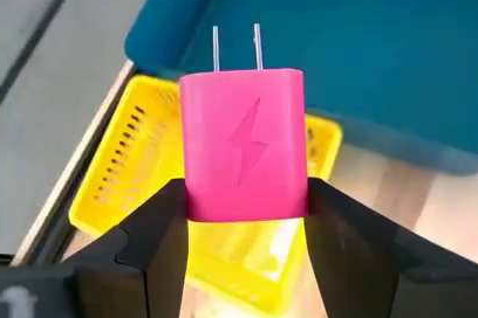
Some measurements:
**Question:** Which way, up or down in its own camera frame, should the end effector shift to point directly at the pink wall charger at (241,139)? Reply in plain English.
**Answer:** Up, as the camera sees it.

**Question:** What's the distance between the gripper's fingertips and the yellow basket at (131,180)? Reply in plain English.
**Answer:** Approximately 19.3 cm.

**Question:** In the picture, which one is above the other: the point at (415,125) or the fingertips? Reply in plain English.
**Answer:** The point at (415,125) appears above the fingertips in the picture.

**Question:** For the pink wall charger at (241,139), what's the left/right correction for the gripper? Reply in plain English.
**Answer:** Estimate: 0.3 cm to the left.

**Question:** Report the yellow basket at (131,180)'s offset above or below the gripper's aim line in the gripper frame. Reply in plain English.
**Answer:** Shift 7.8 cm down.

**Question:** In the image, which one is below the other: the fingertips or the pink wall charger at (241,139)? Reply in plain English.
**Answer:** The fingertips appear below the pink wall charger at (241,139) in the image.

